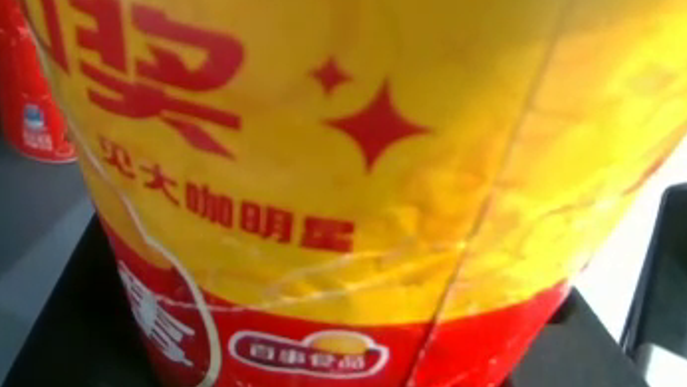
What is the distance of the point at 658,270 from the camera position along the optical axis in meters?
0.546

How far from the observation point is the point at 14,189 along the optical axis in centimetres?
33.4

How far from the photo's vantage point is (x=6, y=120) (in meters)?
0.329

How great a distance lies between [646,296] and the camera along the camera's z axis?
532mm

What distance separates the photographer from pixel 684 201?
0.606 m

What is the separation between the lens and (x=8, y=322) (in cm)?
29.2

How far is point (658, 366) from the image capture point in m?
0.491
